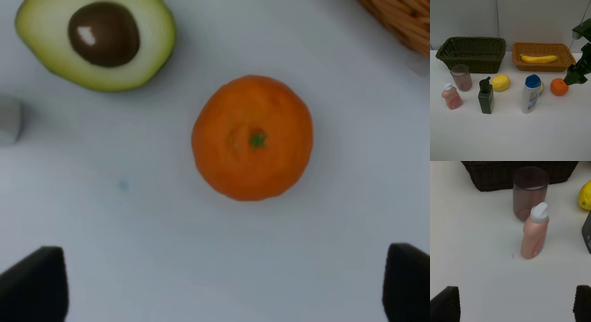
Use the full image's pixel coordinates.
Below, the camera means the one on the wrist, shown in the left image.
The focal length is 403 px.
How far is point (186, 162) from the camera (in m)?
0.278
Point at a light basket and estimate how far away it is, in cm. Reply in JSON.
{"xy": [403, 23], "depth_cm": 23.1}
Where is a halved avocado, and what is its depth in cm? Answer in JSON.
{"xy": [97, 40], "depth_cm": 21.6}
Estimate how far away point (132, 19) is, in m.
0.216
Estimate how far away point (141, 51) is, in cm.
22.2
